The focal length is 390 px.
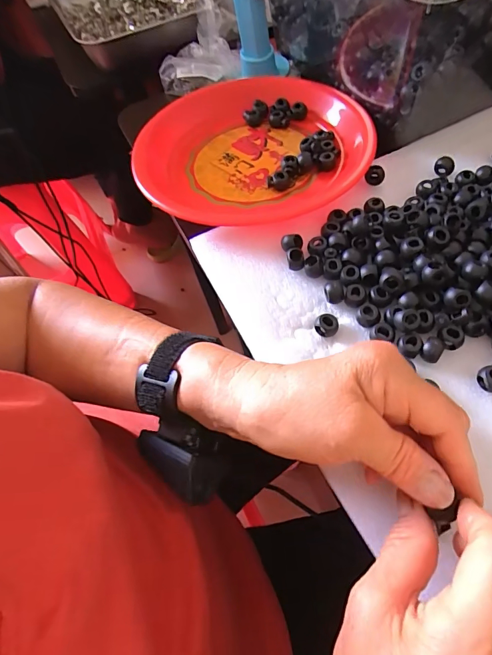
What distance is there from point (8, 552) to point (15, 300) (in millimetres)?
183

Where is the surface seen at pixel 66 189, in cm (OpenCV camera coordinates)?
(-48.8, -38.1, 112.6)

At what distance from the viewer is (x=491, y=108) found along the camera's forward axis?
1.286 ft

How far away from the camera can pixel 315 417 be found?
186 mm

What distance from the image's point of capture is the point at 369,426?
7.18 inches

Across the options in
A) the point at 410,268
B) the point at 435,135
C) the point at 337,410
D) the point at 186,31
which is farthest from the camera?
the point at 186,31

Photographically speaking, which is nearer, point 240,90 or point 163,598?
point 163,598

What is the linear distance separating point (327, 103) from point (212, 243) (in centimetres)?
21.6

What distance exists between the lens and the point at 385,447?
18.4cm

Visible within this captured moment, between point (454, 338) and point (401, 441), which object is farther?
point (454, 338)

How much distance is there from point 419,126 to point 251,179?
175 mm

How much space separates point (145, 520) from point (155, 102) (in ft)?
1.55

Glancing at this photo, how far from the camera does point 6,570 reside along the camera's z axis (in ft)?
0.58

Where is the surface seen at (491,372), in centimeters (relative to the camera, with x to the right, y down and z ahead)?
(16.2, 3.0, 24.6)

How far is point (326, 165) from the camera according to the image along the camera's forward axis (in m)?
0.37

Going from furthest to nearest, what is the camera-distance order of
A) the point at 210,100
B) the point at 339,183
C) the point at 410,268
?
the point at 210,100 > the point at 339,183 > the point at 410,268

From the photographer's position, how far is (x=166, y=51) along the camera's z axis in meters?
0.47

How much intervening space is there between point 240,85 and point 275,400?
39.0 cm

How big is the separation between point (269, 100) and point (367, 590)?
0.45 m

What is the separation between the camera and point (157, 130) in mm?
408

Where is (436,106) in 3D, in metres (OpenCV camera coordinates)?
(0.181, -0.210, 0.353)

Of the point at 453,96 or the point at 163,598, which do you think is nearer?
the point at 163,598

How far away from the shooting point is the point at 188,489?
254mm
